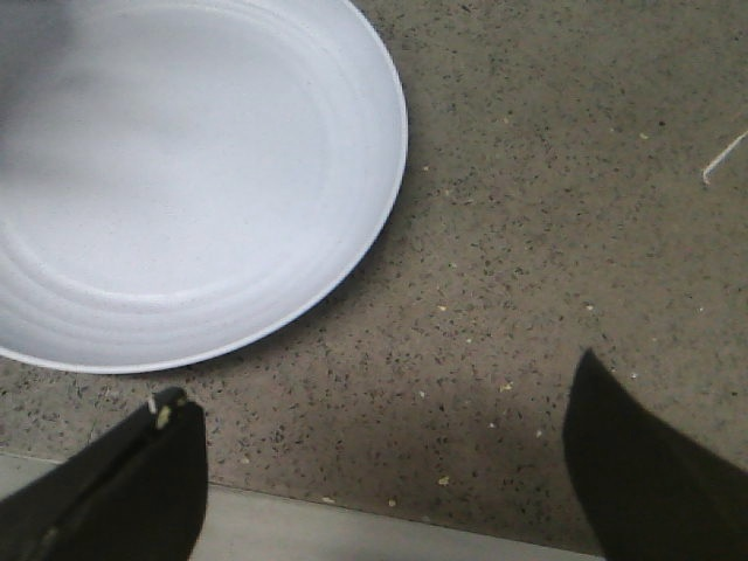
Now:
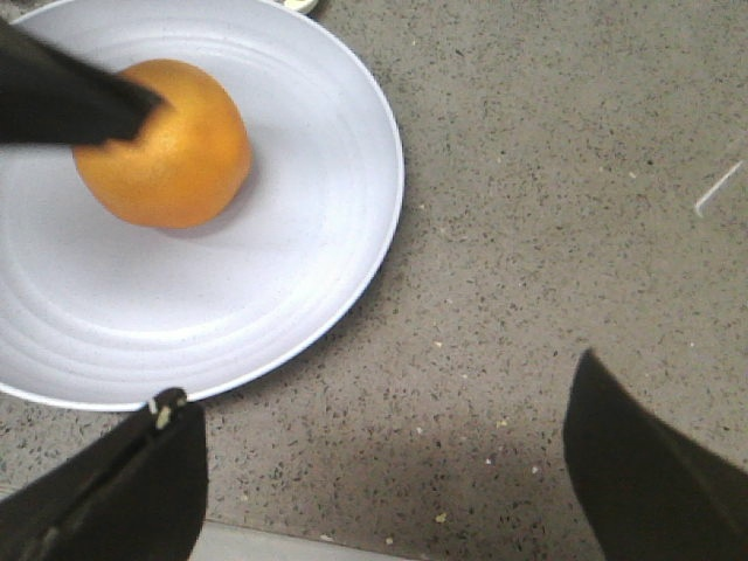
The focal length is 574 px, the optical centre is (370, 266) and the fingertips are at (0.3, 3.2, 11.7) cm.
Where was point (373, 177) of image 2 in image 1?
[375, 137]
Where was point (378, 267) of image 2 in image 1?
[379, 231]
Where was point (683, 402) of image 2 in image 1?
[691, 367]
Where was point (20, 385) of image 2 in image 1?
[15, 347]
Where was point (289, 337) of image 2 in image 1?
[288, 300]
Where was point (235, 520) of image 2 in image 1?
[236, 483]
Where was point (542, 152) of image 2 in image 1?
[551, 112]
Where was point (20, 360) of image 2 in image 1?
[14, 322]
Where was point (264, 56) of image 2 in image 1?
[263, 11]
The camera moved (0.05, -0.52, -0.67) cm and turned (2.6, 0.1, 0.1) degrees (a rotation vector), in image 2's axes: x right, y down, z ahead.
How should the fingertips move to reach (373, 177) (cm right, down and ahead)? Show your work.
Match in image 1: (375, 137)
Lens distortion: small
With the camera's turn undone = (375, 137) rotated by (-2.6, -0.1, -0.1) degrees = (374, 164)
Parallax in y = 164 - 177 = -13 px
Pixels from centre = 164 - 266 = -102 px
Depth = (focal length · move down - pixels from centre · move ahead) / parallax = (574 · (-0.52) - (-102) · (-0.67)) / (-13) = (-298.48 - 68.34) / (-13) = -366.82 / (-13) = 28.2 cm
Right of the camera = (x - centre x) · depth / focal length = (373 - 370) · 28.2 / 574 = 0.1 cm
Down from the camera = (y - centre y) · depth / focal length = (177 - 266) · 28.2 / 574 = -4.4 cm
From the fingertips = (right, down, depth) - fingertips = (0.1, -4.4, 28.2) - (0.3, 3.2, 11.7) = (-0.2, -7.6, 16.5) cm
Between the fingers? no
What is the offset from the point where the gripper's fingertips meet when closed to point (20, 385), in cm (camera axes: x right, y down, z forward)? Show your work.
Match in image 1: (15, 347)
Lens distortion: small, but the shift is too small to rely on once the turn is undone
Depth by eye ≈ 21.8 cm
Right of the camera ≈ -13.1 cm
Down from the camera ≈ 4.4 cm
From the fingertips = (right, down, depth) - fingertips = (-13.1, 4.4, 21.8) - (0.3, 3.2, 11.7) = (-13.4, 1.2, 10.1) cm
Between the fingers? no
